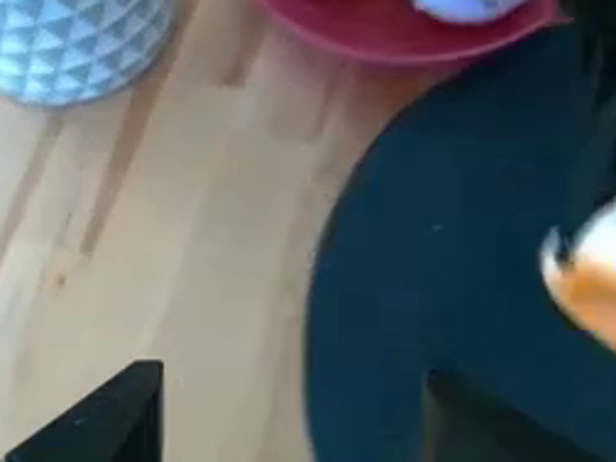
distance from camera to the surface at (526, 86) ... 441 millimeters
closer to viewer the surface at (40, 458) vs the surface at (306, 235) ... the surface at (40, 458)
distance camera to the surface at (218, 25) ... 470 millimeters
spatial distance the surface at (40, 458) to the surface at (526, 86) ... 406 millimeters
the surface at (463, 218) distance from lens ... 406 millimeters
